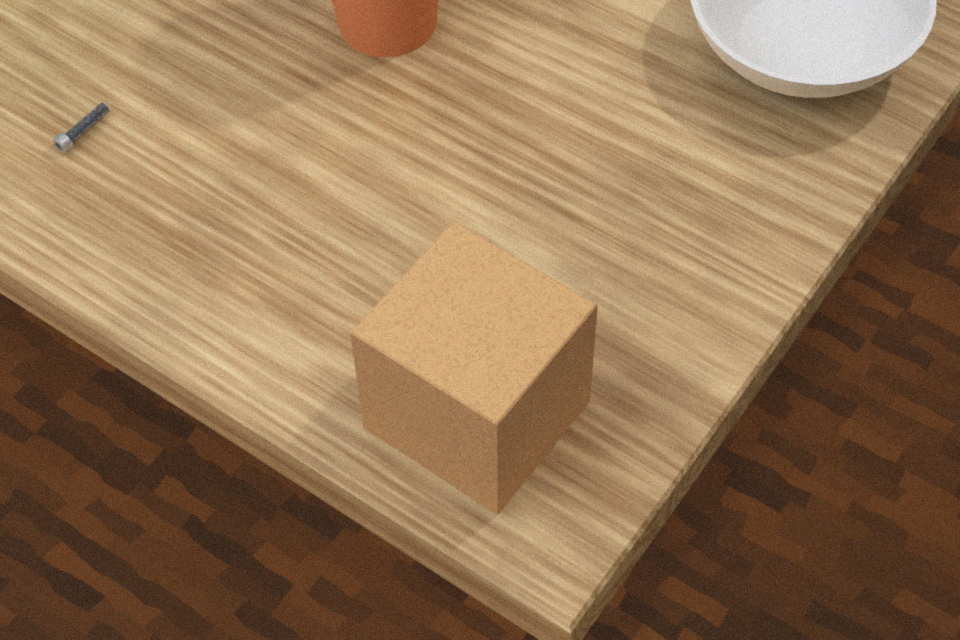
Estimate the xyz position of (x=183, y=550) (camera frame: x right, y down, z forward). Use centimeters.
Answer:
(-25.9, 20.1, 149.7)

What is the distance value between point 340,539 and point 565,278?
764mm

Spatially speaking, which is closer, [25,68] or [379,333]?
[379,333]

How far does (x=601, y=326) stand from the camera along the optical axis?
2.526ft

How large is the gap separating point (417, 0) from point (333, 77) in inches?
2.34

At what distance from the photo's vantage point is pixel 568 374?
0.70 m

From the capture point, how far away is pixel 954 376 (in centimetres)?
158.6

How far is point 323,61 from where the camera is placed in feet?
2.82

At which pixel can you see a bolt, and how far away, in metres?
(79, 128), 0.828 metres

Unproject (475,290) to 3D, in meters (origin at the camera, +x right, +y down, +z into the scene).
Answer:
(-0.002, -0.012, 0.689)

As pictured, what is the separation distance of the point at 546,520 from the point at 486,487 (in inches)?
1.26

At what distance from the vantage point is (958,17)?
2.856 feet

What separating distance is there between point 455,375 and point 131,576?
89.1 cm

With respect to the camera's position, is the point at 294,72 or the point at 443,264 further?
the point at 294,72

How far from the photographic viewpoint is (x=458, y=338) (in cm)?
67.6

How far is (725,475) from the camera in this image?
1.53m

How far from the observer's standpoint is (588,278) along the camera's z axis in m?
0.78
